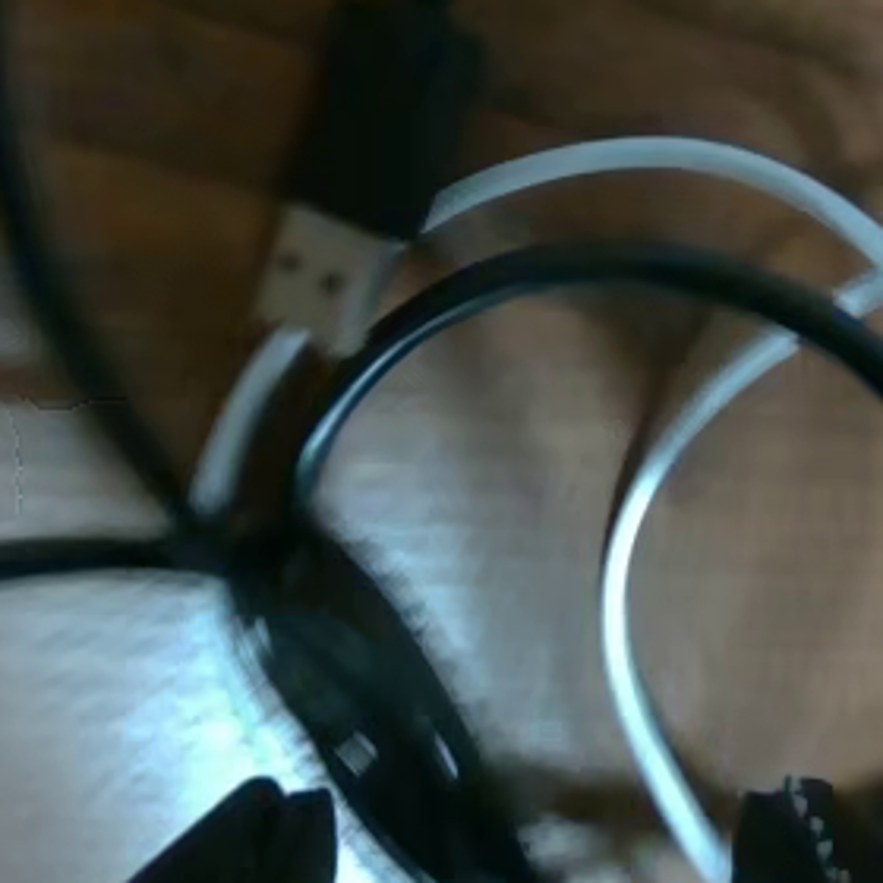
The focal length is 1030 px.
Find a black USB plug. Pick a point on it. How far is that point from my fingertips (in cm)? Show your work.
Where the fingertips would meet: pixel (528, 840), depth ≈ 9.5 cm
Black USB plug: pixel (398, 64), depth ≈ 10.1 cm
Ahead = object depth - fingertip depth = 10.1 - 9.5 = 0.6 cm
Right of the fingertips ≈ -1.3 cm
Down from the fingertips ≈ -7.4 cm
Straight-line distance = sqrt(ahead^2 + right^2 + down^2) = sqrt(0.6^2 + (-1.3)^2 + (-7.4)^2) = 7.5 cm
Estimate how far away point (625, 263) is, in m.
0.112
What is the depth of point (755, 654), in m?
0.138
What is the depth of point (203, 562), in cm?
11.7
